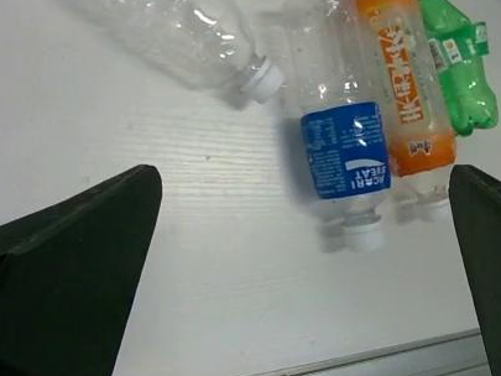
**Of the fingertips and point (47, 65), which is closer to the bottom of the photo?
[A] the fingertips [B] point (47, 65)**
[A]

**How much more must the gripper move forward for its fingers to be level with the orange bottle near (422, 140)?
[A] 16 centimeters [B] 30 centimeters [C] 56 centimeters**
[A]

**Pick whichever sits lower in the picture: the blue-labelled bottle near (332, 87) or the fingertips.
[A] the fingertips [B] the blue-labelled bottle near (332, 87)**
[A]

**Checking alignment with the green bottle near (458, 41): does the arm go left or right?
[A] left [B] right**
[B]

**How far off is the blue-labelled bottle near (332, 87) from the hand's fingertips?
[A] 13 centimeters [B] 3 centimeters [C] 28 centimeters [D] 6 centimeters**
[C]

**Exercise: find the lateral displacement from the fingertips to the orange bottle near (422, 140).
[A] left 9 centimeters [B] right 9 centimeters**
[B]

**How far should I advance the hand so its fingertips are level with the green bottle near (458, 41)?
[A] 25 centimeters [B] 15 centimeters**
[A]

